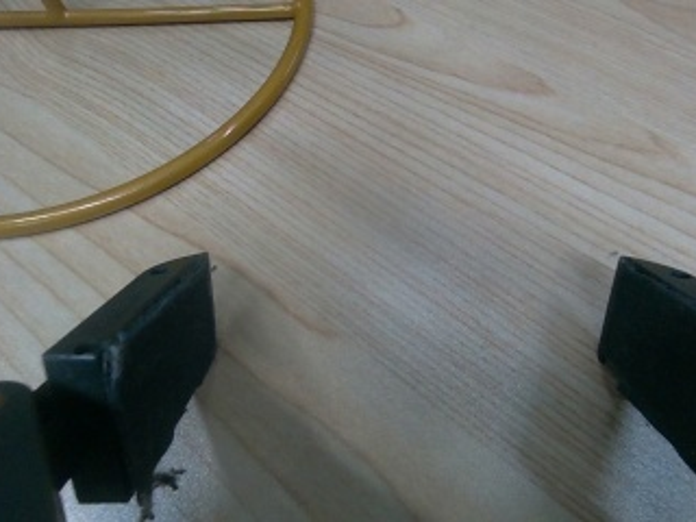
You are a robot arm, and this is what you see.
The camera's distance to point (557, 98) comes out to 6.5 in.
A string stretched from point (481, 151) to point (318, 101) would measure 2.4 in.
Looking through the camera, point (318, 101) is about 6.7 in away.
Of point (290, 251) and point (670, 418), the camera is closer to point (670, 418).
As the crow flies, point (290, 251) to point (670, 418) is 4.0 in.
